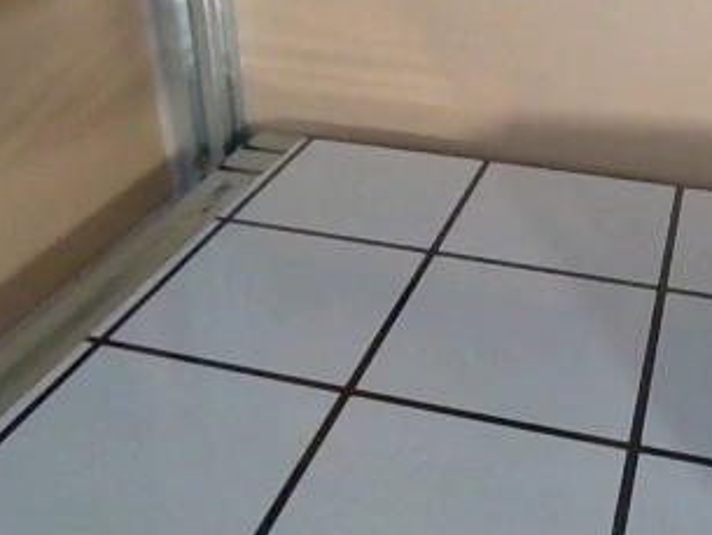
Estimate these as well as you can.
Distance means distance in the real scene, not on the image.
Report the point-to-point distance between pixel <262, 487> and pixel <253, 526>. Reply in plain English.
1.6cm
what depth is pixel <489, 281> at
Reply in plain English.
Roughly 38.1cm from the viewpoint.
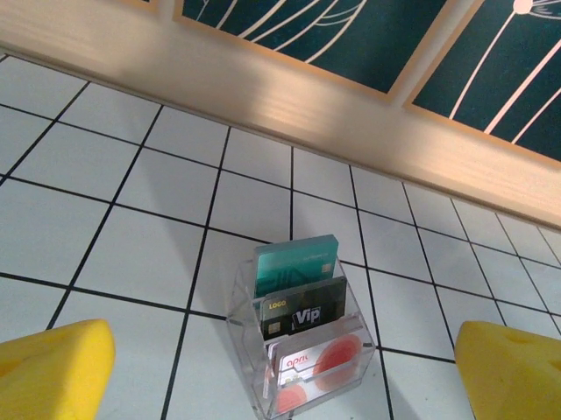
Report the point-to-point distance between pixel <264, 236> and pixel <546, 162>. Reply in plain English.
53.4cm
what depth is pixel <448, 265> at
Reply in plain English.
Roughly 48.3cm from the viewpoint.
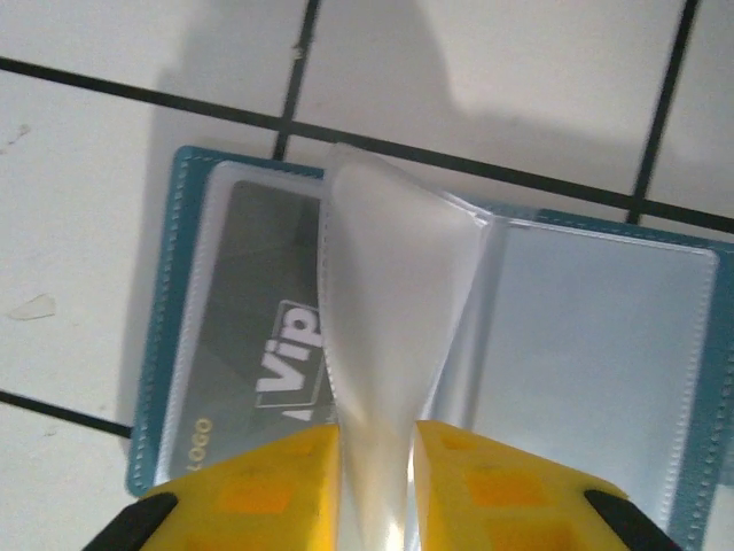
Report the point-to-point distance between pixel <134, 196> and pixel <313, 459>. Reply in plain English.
10.1cm
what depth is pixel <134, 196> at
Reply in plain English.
Roughly 13.4cm from the viewpoint.
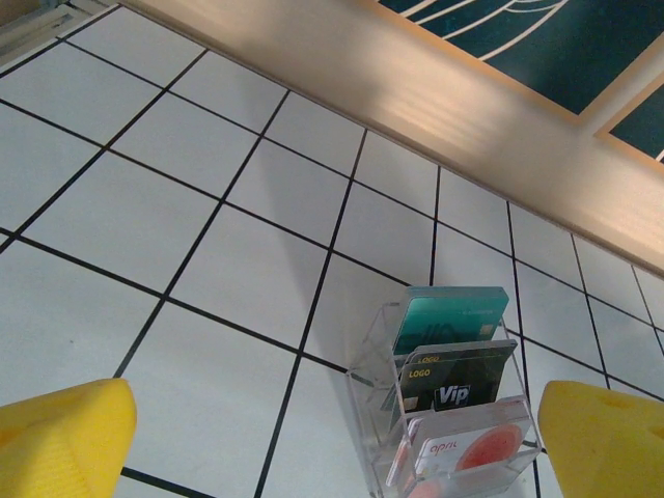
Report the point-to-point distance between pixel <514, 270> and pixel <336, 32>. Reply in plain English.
32.4cm
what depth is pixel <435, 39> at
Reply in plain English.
Roughly 43.7cm from the viewpoint.
